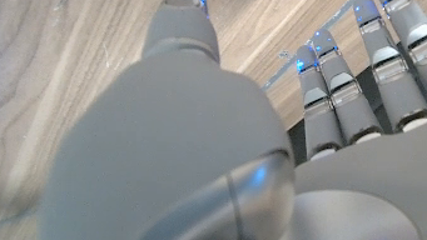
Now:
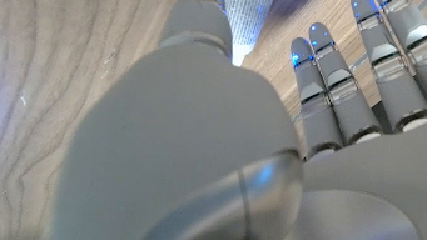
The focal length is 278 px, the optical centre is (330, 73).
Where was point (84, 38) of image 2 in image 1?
out of view
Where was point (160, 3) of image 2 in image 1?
out of view
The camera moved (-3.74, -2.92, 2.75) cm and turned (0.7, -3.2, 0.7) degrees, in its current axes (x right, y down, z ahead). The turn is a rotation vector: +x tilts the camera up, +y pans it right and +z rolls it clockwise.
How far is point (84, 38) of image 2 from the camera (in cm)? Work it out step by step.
Match in image 1: out of view, so can't triangulate
Depth ≈ 15.0 cm
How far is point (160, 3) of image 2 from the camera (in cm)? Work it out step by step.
Match in image 1: out of view, so can't triangulate
Depth ≈ 15.5 cm
